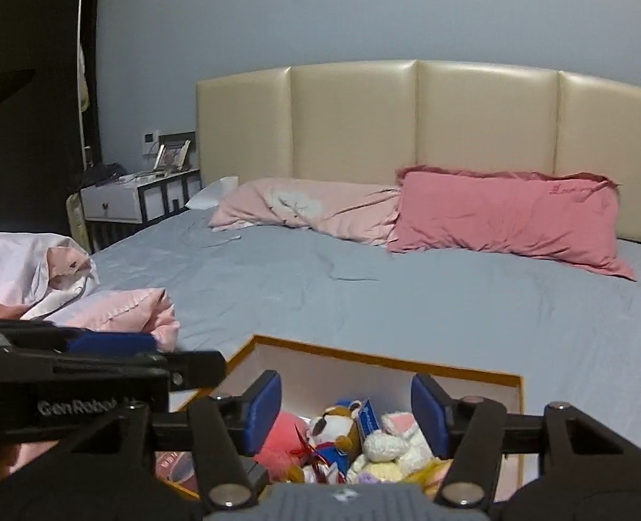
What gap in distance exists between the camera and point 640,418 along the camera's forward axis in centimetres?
37.1

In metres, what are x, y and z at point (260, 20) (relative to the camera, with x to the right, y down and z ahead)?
(-0.253, -0.970, 1.382)

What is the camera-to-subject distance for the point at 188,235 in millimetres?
1185

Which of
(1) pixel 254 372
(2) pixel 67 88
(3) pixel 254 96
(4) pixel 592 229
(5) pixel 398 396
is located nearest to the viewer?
(5) pixel 398 396

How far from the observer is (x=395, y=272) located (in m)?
0.858

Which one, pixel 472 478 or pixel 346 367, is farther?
pixel 346 367

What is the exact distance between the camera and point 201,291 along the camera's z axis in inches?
32.29

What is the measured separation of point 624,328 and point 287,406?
618mm

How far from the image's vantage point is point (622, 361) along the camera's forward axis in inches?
19.32

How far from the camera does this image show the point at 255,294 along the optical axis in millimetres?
792

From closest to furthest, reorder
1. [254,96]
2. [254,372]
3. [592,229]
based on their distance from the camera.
[254,372] < [592,229] < [254,96]

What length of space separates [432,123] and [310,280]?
2.319 ft

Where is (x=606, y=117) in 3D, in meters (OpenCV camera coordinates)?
(0.868, -0.460, 0.935)

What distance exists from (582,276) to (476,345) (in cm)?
42.3

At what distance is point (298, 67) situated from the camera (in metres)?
1.327

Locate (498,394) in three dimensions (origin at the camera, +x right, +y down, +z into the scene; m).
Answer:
(0.168, 0.125, 0.334)

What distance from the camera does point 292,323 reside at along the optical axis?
0.689 metres

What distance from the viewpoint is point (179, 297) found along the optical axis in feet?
2.641

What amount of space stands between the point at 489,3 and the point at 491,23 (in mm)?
74

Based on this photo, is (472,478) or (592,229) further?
(592,229)

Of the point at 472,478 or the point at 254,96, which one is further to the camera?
the point at 254,96

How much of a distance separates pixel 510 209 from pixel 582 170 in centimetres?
33.6

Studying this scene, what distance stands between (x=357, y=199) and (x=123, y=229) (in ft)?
3.239
